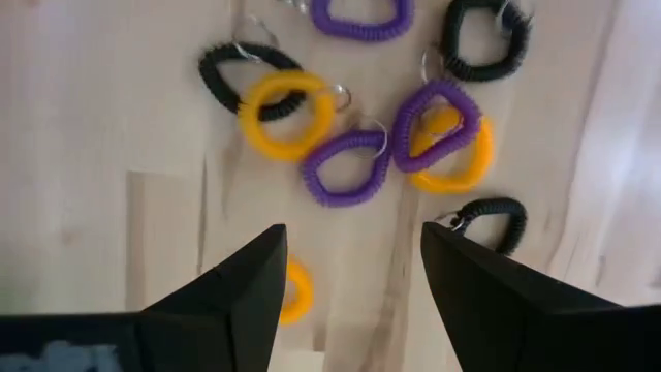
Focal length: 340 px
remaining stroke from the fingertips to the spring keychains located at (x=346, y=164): 9.2 centimeters
